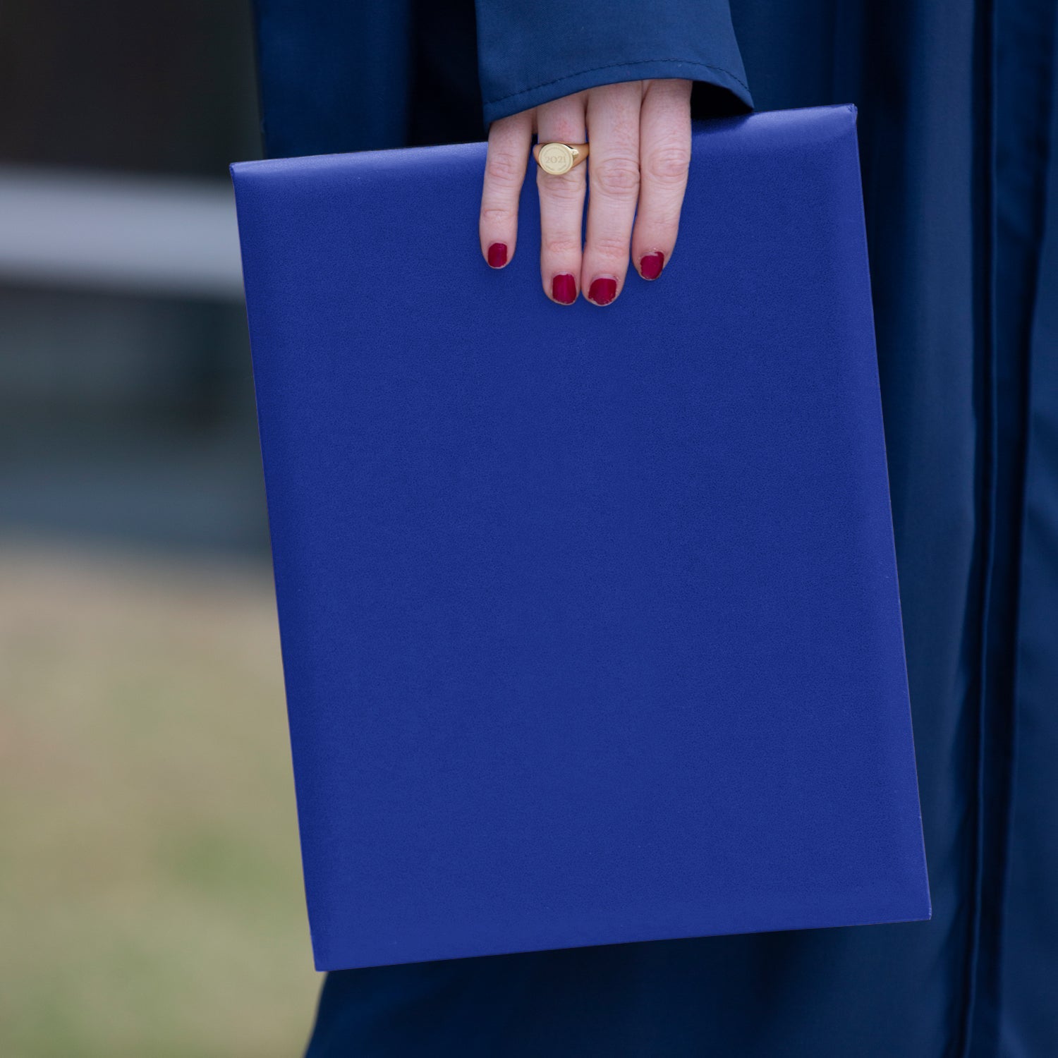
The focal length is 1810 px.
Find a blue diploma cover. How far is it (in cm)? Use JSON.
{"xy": [582, 558], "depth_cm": 65.1}
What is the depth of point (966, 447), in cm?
73.1
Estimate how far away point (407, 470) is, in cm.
64.5
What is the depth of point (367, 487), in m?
0.646
